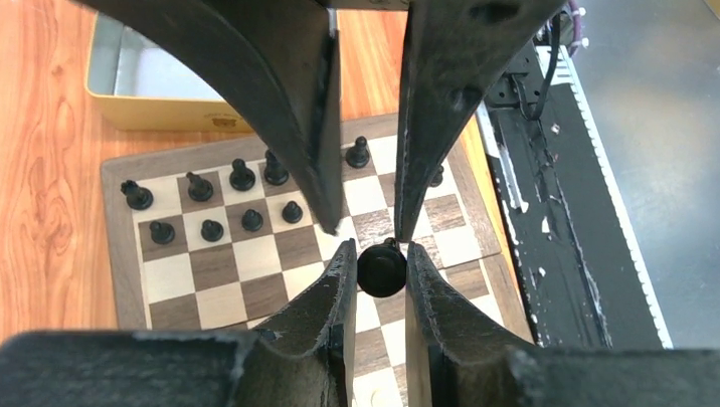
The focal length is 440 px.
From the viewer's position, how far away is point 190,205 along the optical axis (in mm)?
335

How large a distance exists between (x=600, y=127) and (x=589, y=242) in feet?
0.434

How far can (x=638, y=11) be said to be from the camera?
0.506 meters

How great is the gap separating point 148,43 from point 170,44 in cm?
37.2

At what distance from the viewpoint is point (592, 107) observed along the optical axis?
17.67 inches

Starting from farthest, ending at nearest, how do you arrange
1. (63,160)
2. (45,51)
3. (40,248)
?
(45,51)
(63,160)
(40,248)

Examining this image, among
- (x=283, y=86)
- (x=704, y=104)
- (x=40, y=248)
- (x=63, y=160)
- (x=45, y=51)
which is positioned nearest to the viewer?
(x=283, y=86)

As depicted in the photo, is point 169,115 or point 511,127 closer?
point 169,115

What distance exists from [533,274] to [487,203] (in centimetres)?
7.6

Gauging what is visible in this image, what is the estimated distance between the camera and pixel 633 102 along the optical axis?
45.9 centimetres

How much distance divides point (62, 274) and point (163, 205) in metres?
0.088

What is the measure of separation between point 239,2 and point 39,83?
39.2 centimetres

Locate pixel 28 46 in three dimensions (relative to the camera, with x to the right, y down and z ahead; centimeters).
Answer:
(-28.1, -13.4, 38.5)

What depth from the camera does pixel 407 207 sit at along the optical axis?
140mm

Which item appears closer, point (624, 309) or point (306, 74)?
point (306, 74)

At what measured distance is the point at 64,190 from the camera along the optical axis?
1.149 feet

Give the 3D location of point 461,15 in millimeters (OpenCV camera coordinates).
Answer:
(16, -29, 65)

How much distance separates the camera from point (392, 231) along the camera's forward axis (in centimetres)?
34.9

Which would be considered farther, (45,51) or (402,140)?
(45,51)

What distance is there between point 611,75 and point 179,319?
0.490 meters

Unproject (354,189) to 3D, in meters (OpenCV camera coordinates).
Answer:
(-0.004, -0.011, 0.357)

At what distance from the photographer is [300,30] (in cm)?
10.9

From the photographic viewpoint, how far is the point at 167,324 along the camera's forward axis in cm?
30.5
